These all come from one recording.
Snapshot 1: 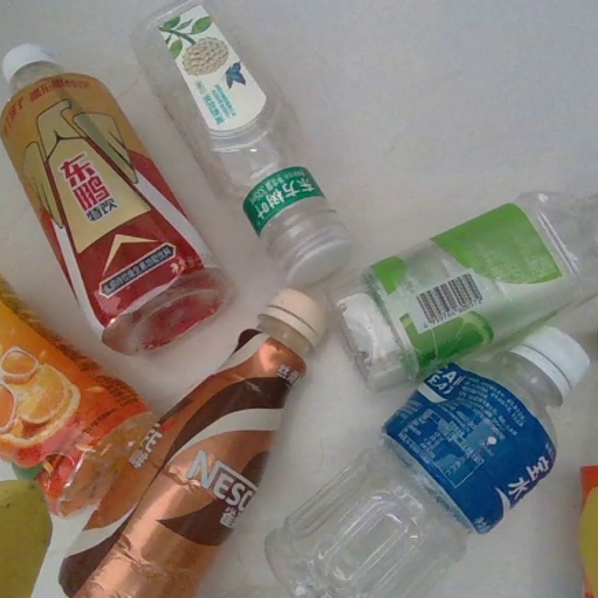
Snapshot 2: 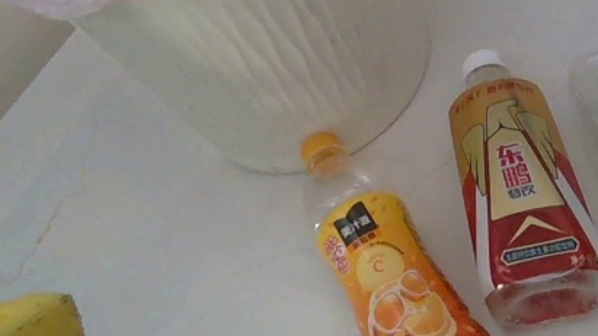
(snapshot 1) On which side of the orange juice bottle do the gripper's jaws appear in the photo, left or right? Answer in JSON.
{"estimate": "right"}
